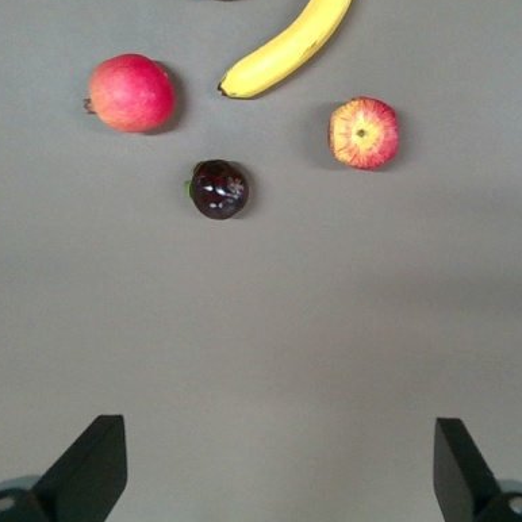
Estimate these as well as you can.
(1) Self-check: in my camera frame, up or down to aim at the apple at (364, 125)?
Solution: Up
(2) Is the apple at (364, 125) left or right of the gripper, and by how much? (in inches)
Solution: 2.3 in right
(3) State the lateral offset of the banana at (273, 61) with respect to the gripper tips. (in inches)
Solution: 1.1 in left
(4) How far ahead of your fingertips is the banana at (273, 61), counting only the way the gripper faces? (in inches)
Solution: About 14.3 in
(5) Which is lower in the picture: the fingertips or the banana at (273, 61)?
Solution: The fingertips
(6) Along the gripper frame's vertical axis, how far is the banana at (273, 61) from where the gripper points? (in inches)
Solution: 8.3 in up
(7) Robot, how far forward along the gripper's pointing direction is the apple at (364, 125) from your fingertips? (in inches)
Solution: About 13.4 in
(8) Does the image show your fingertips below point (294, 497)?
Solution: No
